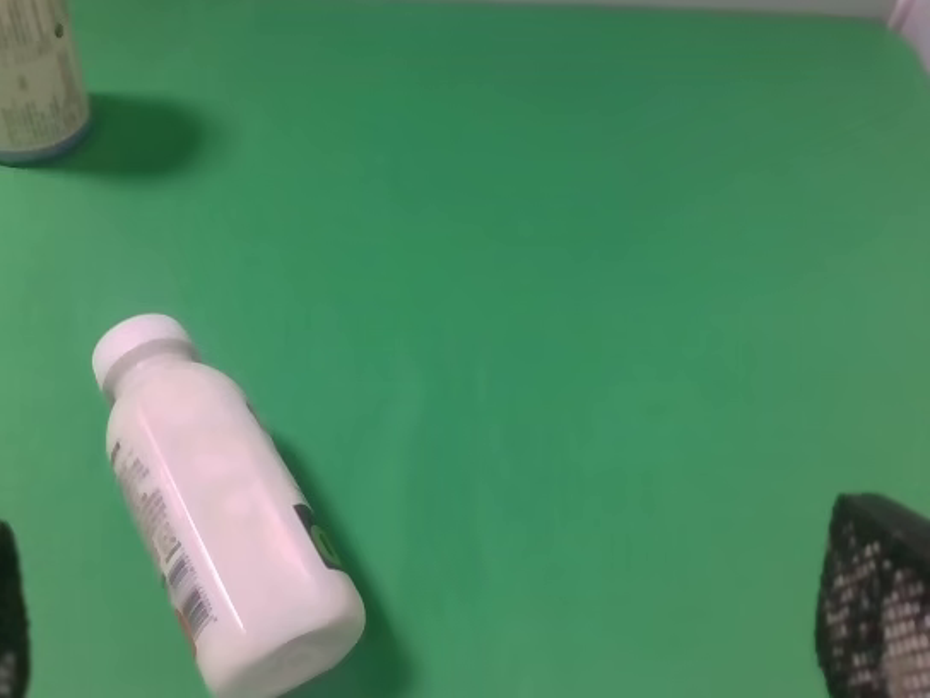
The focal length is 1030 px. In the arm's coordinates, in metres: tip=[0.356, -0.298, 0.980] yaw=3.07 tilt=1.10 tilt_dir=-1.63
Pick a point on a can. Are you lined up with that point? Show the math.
Can: pixel (0, 29)
Where the gripper would land, going straight down: below the picture
Gap right in the picture: about -0.172 m
Gap up in the picture: about 0.327 m
Picture right, in the arm's axes = (cos(yaw), sin(yaw)) = (cos(3.07), sin(3.07)) = (-0.997, 0.072)
Picture up, in the arm's axes = (-sin(yaw), cos(yaw)) = (-0.072, -0.997)
Move = gap right * picture right + gap up * picture up = -0.172 * (-0.997, 0.072) + 0.327 * (-0.072, -0.997) = (0.148, -0.338) m
Goal = tip + move = (0.356, -0.298) + (0.148, -0.338) = (0.504, -0.636) m
Length of the move = sqrt(0.148^2 + (-0.338)^2) = 0.369 m
Lined up (within 0.02 m)? 0.369 >= 0.02, so no
